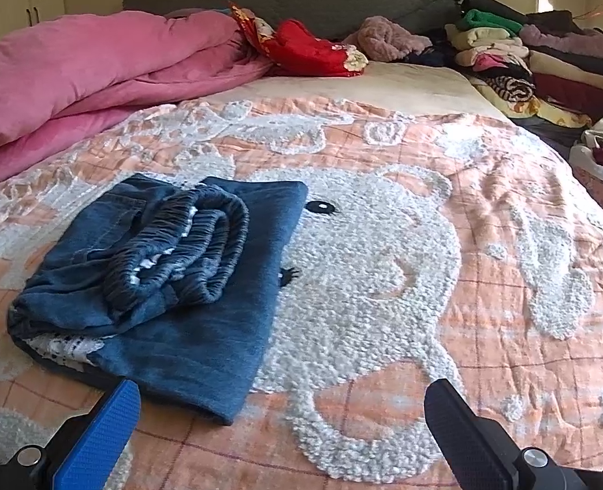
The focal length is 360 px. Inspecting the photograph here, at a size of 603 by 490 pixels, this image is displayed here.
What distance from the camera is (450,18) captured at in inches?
62.45

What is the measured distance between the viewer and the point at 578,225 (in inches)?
12.39

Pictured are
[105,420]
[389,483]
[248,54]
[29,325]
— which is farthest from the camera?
[248,54]

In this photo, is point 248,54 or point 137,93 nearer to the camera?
point 137,93

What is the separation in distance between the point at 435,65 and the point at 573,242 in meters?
1.461

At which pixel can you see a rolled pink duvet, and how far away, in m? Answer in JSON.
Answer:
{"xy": [84, 71], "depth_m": 0.529}

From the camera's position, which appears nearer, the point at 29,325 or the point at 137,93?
the point at 29,325

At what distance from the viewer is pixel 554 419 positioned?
156mm

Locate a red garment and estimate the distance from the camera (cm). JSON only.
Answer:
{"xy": [309, 48], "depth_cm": 99.7}

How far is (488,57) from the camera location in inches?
50.30

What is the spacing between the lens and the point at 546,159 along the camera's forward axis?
0.512 metres

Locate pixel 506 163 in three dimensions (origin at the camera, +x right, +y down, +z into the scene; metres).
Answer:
(0.302, -0.127, 0.453)

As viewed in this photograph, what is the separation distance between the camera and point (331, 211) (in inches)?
13.48

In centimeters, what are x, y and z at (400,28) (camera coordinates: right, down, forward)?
(50.4, -110.1, 149.8)

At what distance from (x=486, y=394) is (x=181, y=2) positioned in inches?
97.96

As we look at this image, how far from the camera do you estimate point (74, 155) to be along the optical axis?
497mm

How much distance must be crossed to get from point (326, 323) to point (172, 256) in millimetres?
107

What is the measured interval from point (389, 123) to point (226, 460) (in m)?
0.533

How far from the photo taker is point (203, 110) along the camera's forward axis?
0.609 meters
